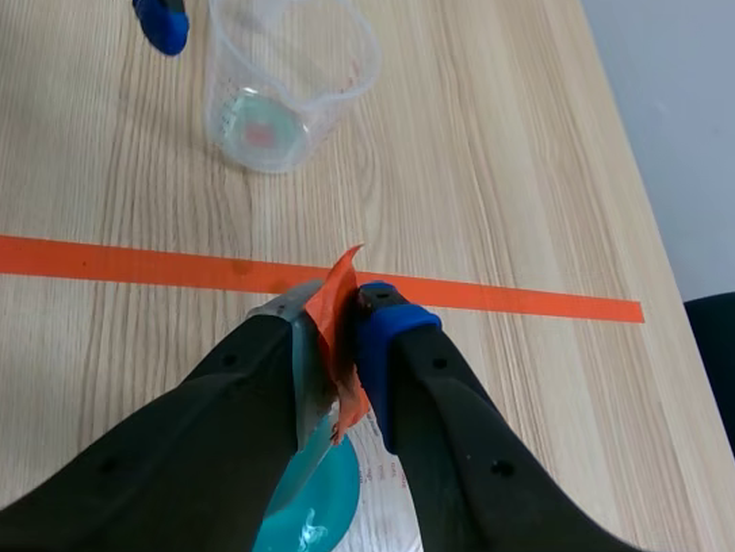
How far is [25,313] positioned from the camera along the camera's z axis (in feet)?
0.847

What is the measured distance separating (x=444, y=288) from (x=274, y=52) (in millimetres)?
212

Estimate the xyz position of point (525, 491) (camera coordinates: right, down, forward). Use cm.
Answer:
(1.9, 2.6, 6.1)

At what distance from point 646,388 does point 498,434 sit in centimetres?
40.3

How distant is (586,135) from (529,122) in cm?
7.3

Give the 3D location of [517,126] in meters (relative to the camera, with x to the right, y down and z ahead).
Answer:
(0.137, -0.136, 0.478)

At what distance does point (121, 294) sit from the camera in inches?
10.98

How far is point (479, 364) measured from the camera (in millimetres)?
354

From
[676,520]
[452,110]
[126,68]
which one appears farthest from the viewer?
[452,110]

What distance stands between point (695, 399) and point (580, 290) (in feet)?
0.461

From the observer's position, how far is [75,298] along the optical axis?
269mm

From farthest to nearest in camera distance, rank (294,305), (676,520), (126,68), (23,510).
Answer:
(676,520)
(126,68)
(294,305)
(23,510)

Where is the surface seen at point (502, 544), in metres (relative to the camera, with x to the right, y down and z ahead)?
(0.014, 0.028, 0.053)

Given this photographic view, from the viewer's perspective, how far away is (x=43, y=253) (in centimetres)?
27.2

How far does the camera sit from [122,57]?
0.339m

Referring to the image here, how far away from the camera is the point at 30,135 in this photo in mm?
295

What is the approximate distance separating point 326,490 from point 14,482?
134mm

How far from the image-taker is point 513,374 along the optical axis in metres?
0.362

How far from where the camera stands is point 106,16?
34.7 centimetres

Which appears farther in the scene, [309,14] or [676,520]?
[676,520]

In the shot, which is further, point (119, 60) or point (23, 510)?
point (119, 60)

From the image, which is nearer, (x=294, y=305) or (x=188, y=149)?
(x=294, y=305)

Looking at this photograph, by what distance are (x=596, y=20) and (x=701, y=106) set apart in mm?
218
